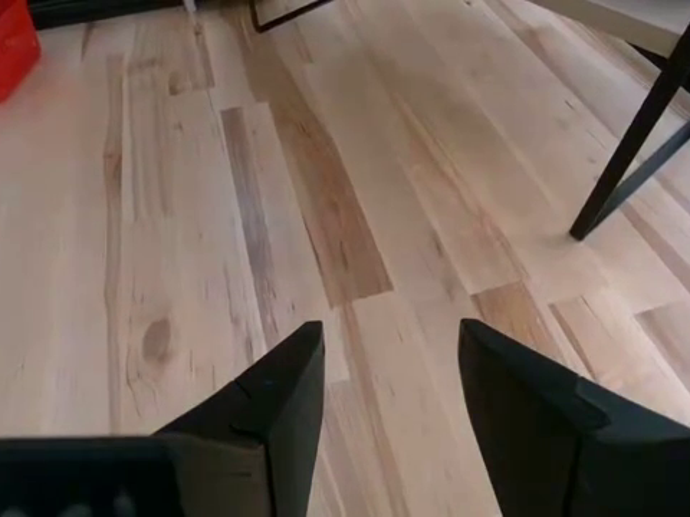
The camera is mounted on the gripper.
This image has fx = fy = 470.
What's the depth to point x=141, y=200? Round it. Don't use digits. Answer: thirty-seven centimetres
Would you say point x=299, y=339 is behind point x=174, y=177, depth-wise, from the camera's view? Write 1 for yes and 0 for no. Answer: 0
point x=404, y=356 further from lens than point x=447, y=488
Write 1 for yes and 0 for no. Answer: 1
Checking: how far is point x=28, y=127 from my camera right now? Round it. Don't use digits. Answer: forty-three centimetres
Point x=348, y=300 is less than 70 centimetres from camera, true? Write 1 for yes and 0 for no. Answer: 1
